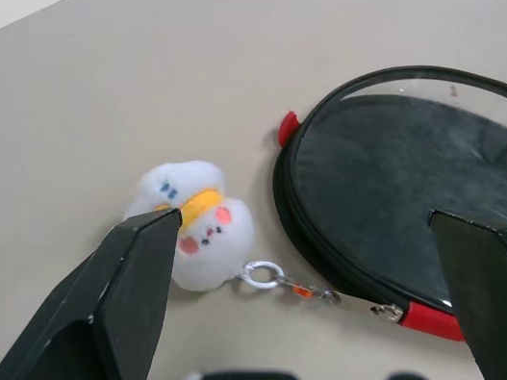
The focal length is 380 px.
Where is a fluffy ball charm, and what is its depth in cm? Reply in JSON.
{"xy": [215, 233], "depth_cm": 17.2}
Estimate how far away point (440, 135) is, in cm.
24.7
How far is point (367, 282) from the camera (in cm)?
17.9
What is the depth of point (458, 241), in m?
0.09
